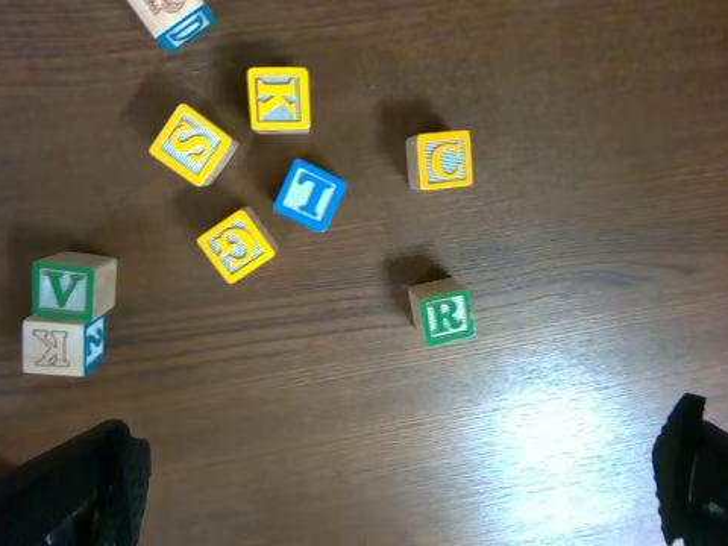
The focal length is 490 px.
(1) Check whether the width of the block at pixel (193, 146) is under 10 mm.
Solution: no
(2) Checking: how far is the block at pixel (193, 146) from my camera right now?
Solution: 0.251 m
